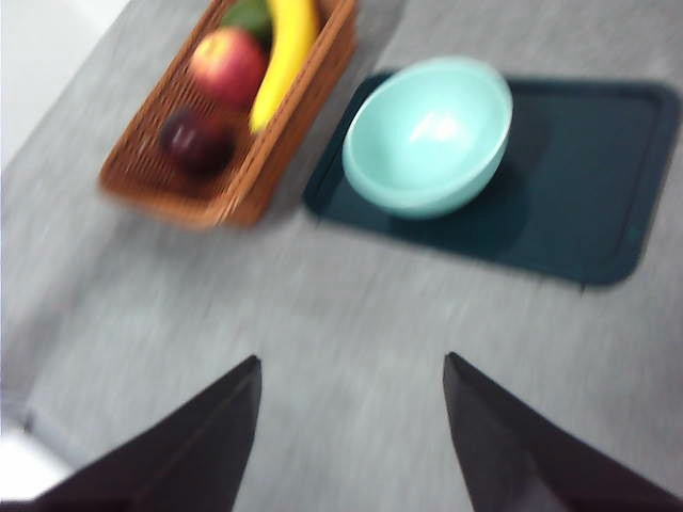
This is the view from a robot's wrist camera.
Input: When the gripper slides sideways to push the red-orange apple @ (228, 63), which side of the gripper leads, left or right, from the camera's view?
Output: left
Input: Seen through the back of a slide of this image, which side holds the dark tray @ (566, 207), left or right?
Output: left
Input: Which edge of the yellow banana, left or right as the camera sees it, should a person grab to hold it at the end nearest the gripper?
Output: right
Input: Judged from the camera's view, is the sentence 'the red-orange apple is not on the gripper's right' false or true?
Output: true
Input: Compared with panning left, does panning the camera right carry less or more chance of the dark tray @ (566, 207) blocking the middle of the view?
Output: more
